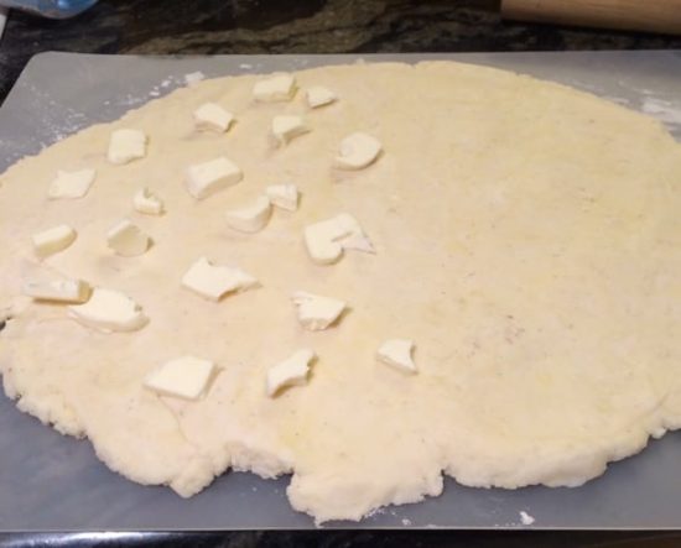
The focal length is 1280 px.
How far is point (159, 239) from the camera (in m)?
0.71
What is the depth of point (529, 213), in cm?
70.2
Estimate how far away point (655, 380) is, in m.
0.62
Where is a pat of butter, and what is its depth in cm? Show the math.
Pixel: (109, 312)
Edges: (68, 307), (147, 318)
Size in pixels = √((147 - 68)² + (318 - 307)²) = 80 px
True size ≈ 4.1 cm
Depth = focal length × true size / size in pixels = 1280 × 4.1 / 80 = 65.6 cm
